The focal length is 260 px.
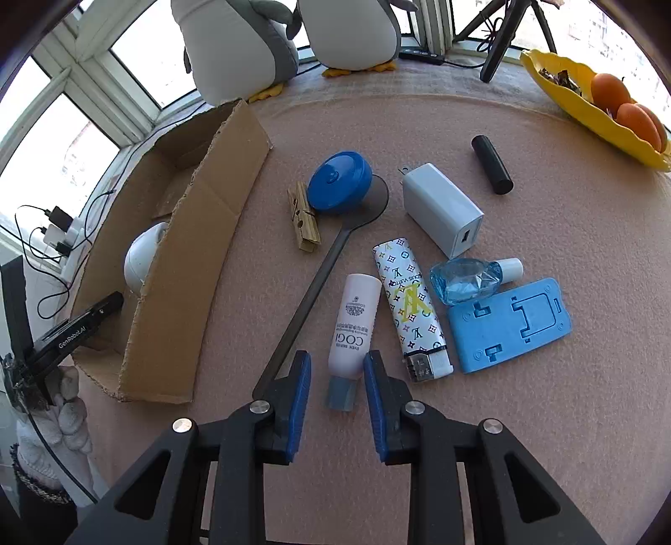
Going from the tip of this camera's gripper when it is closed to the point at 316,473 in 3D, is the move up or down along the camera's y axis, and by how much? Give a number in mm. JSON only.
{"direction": "down", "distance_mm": 67}

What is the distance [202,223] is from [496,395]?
0.209 metres

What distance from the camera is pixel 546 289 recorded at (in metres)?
0.116

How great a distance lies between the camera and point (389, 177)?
0.177m

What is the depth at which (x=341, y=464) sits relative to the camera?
4.76 inches

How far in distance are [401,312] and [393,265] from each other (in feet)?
0.089

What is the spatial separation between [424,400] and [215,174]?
7.79 inches

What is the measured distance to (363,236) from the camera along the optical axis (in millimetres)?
165

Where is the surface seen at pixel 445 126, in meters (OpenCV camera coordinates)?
(0.097, -0.148, 0.183)

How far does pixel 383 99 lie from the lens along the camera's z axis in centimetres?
21.8

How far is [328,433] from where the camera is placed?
0.129m

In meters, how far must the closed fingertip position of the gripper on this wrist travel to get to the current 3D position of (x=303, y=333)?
0.034

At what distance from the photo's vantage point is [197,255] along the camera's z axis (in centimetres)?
15.6

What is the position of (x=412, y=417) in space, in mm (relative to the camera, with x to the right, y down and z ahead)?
(24, 39, 72)

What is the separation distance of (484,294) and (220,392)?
0.566ft

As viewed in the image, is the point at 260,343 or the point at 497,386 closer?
the point at 497,386

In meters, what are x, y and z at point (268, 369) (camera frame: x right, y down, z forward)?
(-0.042, 0.047, 0.150)

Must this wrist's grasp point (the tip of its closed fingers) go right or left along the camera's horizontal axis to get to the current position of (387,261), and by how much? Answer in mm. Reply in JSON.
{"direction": "right", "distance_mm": 27}

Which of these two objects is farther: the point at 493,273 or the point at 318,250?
the point at 318,250

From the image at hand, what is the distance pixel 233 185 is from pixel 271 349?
0.130 metres

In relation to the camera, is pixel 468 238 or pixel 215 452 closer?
pixel 215 452

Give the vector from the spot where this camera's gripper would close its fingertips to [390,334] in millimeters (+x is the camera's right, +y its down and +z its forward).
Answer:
(28, -13, 10)

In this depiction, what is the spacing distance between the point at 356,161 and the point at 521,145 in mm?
153

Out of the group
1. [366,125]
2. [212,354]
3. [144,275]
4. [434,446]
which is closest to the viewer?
[434,446]

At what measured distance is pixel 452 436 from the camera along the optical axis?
6.6 cm

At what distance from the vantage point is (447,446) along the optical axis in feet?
0.190

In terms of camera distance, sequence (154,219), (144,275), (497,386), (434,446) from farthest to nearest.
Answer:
1. (154,219)
2. (144,275)
3. (497,386)
4. (434,446)
